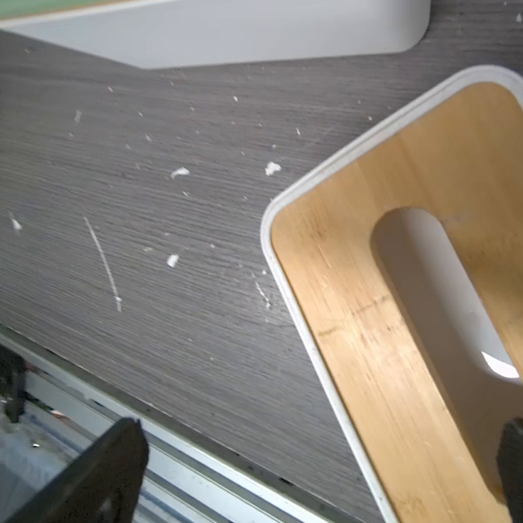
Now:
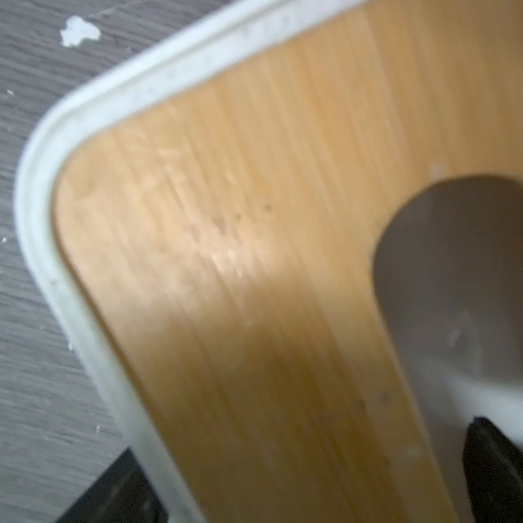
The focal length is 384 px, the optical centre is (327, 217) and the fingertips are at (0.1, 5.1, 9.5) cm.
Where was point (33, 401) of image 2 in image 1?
[250, 352]
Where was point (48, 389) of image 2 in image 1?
[256, 345]
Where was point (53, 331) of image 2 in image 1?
[259, 311]
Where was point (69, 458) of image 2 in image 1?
[265, 387]
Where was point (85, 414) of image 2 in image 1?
[273, 360]
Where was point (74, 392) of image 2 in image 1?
[268, 346]
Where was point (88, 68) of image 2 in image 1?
[275, 183]
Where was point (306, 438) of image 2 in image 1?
[356, 317]
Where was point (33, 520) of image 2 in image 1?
[246, 426]
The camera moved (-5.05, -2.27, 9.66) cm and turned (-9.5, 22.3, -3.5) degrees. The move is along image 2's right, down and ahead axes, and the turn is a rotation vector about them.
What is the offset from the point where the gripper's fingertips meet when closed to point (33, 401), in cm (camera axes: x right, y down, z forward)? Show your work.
In image 1: (250, 352)
Lens distortion: small
Corrected for the turn = (250, 352) rotated by (9.5, -22.3, 3.5) degrees = (72, 290)
Shift in y = 290 - 401 = -111 px
Pixels from centre = 290 - 217 = 73 px
Depth = (focal length · move down - pixels from centre · move ahead) / shift = (384 · (-2.27) - 73 · 9.66) / (-111) = (-871.68 - 705.18) / (-111) = -1576.86 / (-111) = 14.2 cm
Right of the camera ≈ -10.8 cm
Down from the camera ≈ 6.3 cm
From the fingertips = (right, down, depth) - fingertips = (-10.8, 6.3, 14.2) - (0.1, 5.1, 9.5) = (-10.9, 1.2, 4.7) cm
Between the fingers? no
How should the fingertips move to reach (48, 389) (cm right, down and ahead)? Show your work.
In image 1: (256, 345)
Lens distortion: small
Corrected for the turn = (256, 345) rotated by (9.5, -22.3, 3.5) degrees = (80, 282)
Shift in y = 282 - 389 = -107 px
Pixels from centre = 282 - 217 = 65 px
Depth = (focal length · move down - pixels from centre · move ahead) / shift = (384 · (-2.27) - 65 · 9.66) / (-107) = (-871.68 - 627.9) / (-107) = -1499.58 / (-107) = 14.0 cm
Right of the camera ≈ -10.1 cm
Down from the camera ≈ 5.8 cm
From the fingertips = (right, down, depth) - fingertips = (-10.1, 5.8, 14.0) - (0.1, 5.1, 9.5) = (-10.2, 0.7, 4.5) cm
Between the fingers? no
